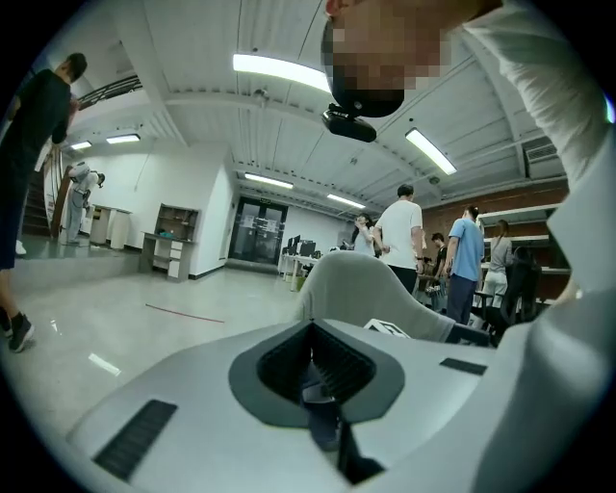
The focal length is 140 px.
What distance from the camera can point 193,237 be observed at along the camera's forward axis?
2353 mm

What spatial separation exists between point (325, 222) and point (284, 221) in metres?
1.563

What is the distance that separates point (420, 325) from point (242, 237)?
5085 mm

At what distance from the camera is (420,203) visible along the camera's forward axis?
3458 mm

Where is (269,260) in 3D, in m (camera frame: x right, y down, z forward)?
(-1.352, 0.486, 4.921)

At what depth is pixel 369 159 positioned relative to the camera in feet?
8.646

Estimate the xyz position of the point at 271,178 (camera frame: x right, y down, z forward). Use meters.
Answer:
(-0.886, -1.678, 3.318)

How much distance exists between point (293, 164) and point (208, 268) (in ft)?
10.739

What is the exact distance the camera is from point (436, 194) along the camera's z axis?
2758 mm

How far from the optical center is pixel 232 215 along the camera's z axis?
14.963 feet

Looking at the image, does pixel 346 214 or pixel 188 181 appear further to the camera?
pixel 346 214

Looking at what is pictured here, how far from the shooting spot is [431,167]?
7.258 ft

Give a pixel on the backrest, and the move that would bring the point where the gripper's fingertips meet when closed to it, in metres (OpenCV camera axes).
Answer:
(362, 288), offset (0.153, 0.070, 0.293)

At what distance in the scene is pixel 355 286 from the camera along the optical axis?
399mm

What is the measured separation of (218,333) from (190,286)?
4.869 feet

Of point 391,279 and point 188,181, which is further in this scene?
point 188,181

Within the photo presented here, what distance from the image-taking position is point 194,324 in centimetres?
104.1

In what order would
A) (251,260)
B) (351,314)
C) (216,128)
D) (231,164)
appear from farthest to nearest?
(251,260) → (231,164) → (216,128) → (351,314)
